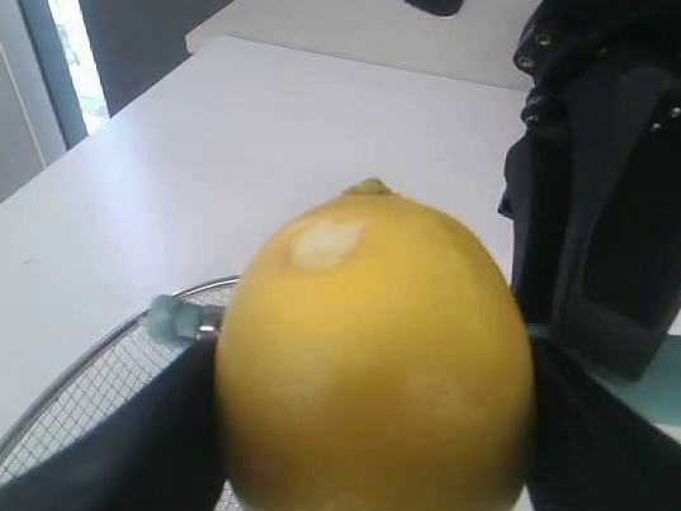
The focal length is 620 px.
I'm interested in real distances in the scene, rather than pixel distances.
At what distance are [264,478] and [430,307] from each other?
0.04 m

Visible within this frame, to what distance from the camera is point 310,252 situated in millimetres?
98

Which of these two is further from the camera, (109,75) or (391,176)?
(109,75)

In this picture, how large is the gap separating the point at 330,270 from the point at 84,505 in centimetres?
4.3

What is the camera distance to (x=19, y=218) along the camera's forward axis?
55.5 centimetres

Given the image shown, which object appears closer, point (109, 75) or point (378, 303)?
point (378, 303)

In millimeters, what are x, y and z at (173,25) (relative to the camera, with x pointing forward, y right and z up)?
(1213, -327, 449)

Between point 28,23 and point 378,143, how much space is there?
2.306ft

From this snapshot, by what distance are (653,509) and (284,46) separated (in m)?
0.82

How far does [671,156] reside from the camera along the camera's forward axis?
13.1 cm

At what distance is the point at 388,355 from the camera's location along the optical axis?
0.09m

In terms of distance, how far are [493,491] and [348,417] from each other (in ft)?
0.08

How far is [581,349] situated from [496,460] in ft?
0.20

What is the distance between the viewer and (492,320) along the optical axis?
0.316 feet

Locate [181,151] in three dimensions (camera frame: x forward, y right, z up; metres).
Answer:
(0.631, -0.160, 0.105)

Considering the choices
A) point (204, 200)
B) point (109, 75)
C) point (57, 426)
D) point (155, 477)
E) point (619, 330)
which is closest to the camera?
point (155, 477)

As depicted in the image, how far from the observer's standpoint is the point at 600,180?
13.6cm

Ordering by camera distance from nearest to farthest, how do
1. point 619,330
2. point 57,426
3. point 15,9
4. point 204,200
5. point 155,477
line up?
point 155,477, point 619,330, point 57,426, point 204,200, point 15,9

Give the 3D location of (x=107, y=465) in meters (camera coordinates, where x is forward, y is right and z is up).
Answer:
(0.077, -0.027, -0.025)

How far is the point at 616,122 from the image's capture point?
133 millimetres

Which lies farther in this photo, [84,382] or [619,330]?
[84,382]

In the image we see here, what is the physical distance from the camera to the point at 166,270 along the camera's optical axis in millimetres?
499

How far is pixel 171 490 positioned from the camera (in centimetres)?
8.9
